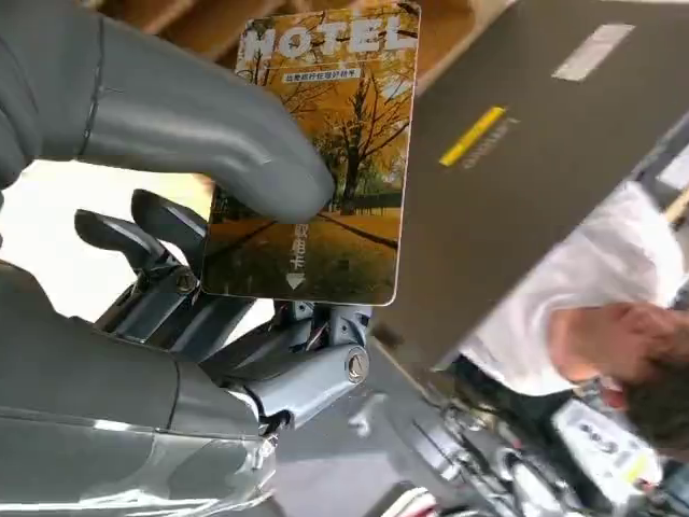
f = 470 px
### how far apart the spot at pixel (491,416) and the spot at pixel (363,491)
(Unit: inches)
85.3

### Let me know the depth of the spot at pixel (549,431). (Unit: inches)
72.3

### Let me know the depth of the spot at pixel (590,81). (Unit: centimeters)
38.7

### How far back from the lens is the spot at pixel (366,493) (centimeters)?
387.7

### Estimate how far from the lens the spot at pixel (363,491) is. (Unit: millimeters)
3880

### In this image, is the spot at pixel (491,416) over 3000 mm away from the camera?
Nope

